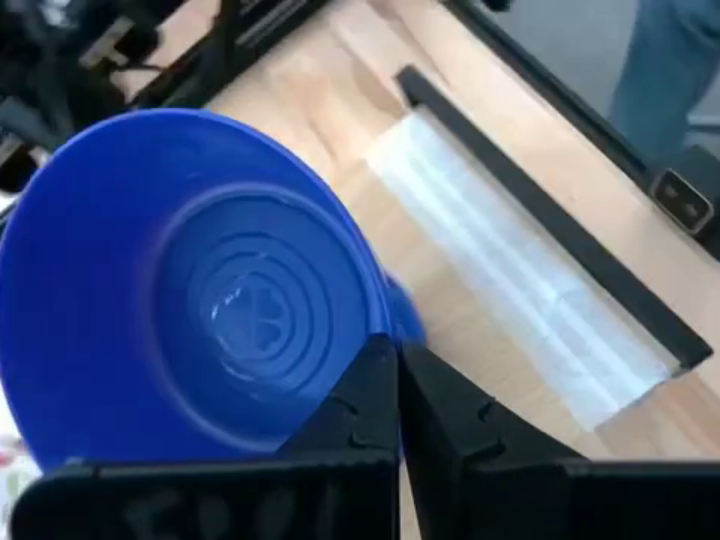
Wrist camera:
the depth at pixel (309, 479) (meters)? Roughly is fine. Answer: 0.03 m
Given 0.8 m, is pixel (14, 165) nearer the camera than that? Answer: yep
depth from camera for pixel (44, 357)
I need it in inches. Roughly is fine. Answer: 6 in
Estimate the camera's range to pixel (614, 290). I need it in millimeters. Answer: 223 mm
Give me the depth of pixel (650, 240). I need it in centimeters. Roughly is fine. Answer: 38 cm
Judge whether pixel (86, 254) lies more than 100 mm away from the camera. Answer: yep
